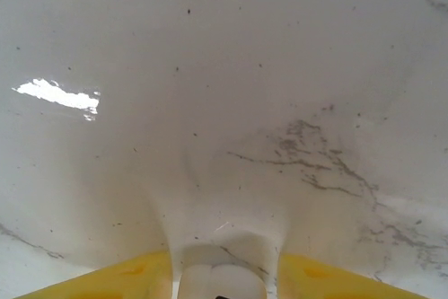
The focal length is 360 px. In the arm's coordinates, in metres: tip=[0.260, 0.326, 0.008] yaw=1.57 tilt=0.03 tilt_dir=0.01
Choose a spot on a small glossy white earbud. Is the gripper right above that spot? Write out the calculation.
Small glossy white earbud: pixel (220, 296)
Going straight down, the gripper lands at: (225, 268)
Error right in the image ~ -0.001 m
Error up in the image ~ 0.004 m
Image right, in the arm's axes = (cos(yaw), sin(yaw)) = (cos(1.57), sin(1.57)) = (0.001, 1.000)
Image up, in the arm's axes = (-sin(yaw), cos(yaw)) = (-1.000, 0.001)
Move = error right * image right + error up * image up = -0.001 * (0.001, 1.000) + 0.004 * (-1.000, 0.001) = (-0.004, -0.001) m
Goal = tip + move = (0.260, 0.326) + (-0.004, -0.001) = (0.256, 0.325) m
Distance to move = sqrt((-0.004)**2 + (-0.001)**2) = 0.004 m
Lined up (within 0.02 m)? 0.004 < 0.02, so yes
